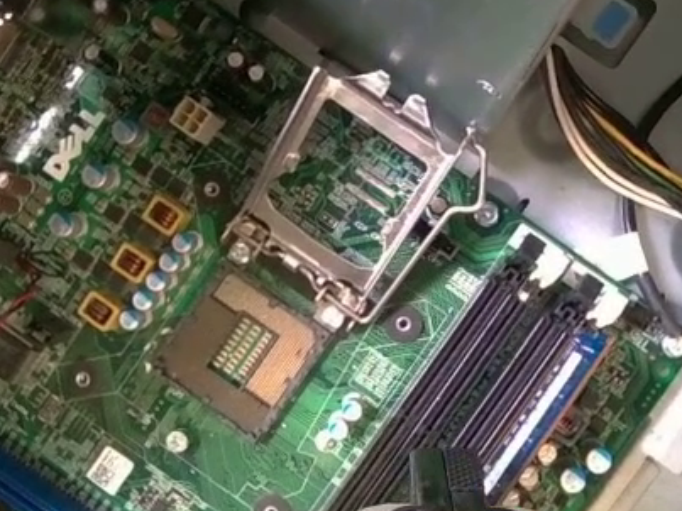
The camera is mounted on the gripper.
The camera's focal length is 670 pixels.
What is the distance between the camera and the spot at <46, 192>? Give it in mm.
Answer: 225
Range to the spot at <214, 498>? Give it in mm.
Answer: 219
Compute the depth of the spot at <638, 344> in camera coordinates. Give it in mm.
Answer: 205
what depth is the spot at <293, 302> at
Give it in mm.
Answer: 215
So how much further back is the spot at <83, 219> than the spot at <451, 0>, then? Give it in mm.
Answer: 109
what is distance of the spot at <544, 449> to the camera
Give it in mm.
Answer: 196
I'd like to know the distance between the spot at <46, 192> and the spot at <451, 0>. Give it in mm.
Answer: 161
